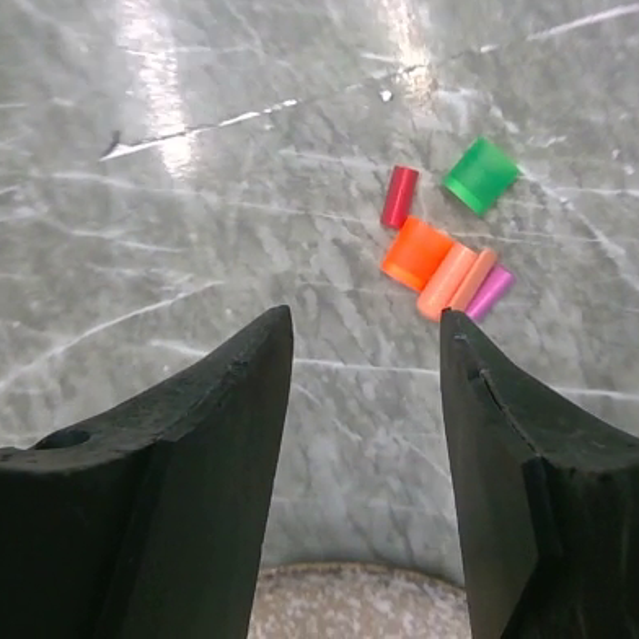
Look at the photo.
I want to know how far the pink cap at x=494, y=287 is from the camera.
A. 32.0 centimeters
B. 20.6 centimeters
C. 49.5 centimeters
A
Am I to the right of the pink cap at x=494, y=287, meaning I should slide left?
A. Yes
B. No
B
Would the tool's pointing direction hit within 5 centimeters of the green cap at x=483, y=173?
A. Yes
B. No
B
For alignment with the orange cap at x=423, y=246, what lateral step should the arm take?
A. 2.3 centimeters to the left
B. 2.3 centimeters to the right
B
Going 20 centimeters along the direction the fingers point: short of the green cap at x=483, y=173 still?
A. Yes
B. No
B
